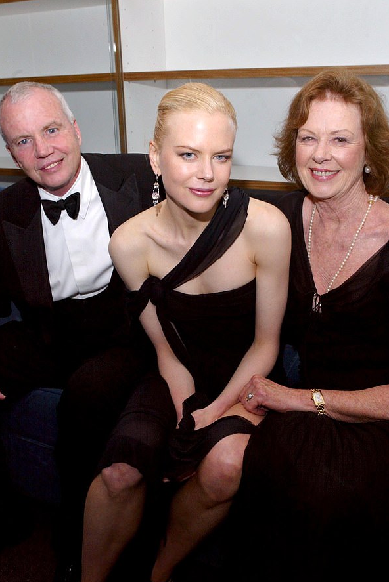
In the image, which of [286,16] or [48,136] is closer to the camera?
[48,136]

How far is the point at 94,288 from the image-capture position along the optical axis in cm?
189

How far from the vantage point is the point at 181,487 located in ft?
4.84

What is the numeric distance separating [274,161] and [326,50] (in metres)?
0.57

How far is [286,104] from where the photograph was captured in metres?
2.85

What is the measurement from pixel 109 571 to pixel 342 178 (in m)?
1.17

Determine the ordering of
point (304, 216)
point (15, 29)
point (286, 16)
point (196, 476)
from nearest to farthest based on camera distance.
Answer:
point (196, 476) < point (304, 216) < point (286, 16) < point (15, 29)

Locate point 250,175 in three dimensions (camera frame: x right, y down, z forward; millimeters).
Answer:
(261, -537, 2744)

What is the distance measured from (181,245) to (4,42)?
257cm

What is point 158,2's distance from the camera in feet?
9.95

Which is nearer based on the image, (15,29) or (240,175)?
(240,175)

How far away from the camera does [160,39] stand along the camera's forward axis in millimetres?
3081

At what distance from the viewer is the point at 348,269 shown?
157cm

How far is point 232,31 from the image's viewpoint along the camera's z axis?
9.47 ft

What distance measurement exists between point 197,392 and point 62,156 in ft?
2.70

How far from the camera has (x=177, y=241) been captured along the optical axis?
1.61 meters

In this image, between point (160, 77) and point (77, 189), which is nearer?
point (77, 189)

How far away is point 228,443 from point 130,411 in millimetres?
286

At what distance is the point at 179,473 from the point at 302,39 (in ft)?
6.96

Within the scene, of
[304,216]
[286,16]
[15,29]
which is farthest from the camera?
[15,29]

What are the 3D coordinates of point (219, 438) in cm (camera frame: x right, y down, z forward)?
(6, 35, 141)

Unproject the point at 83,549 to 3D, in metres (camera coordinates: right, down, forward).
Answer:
(-0.28, 0.65, 1.48)

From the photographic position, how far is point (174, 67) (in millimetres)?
3128
